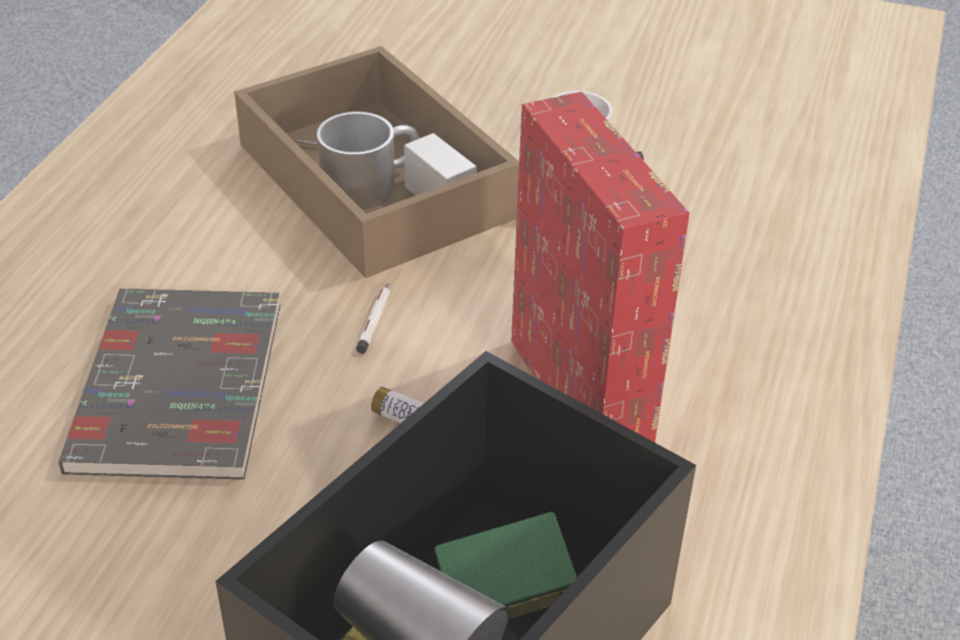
> Need depth of the box near 594,262 from the camera. Measure in feet. Roughly is fine. Number only.
4
> Checking: how far is the mug near 361,168 from my camera right now in feet? Roughly is fine. Number only.
5
> Guess how far the marker near 373,320 is from the lens. Measure in feet. Roughly is fine. Number only.
4
> how far away is pixel 597,277 from the camera in this shot
Measure in feet. Roughly is fine. Number only.
4
> Need depth of pixel 599,526 from the camera. Measure in feet. Roughly is fine. Number only.
4
